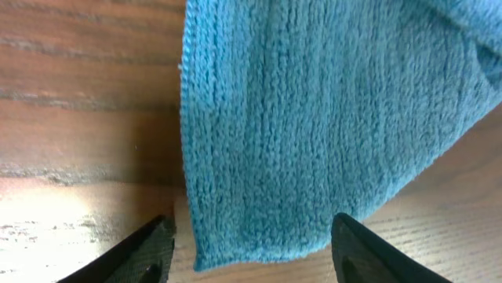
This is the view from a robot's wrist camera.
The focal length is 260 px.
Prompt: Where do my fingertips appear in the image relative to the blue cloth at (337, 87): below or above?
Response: In the image, the fingertips are below the blue cloth at (337, 87).

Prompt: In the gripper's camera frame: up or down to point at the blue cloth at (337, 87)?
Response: Camera frame says up.

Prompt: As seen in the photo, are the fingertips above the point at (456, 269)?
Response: Yes.

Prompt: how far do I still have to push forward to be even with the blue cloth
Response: The blue cloth: 3.3 cm.

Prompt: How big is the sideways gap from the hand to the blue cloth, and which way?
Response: From here, 3.7 cm to the right.

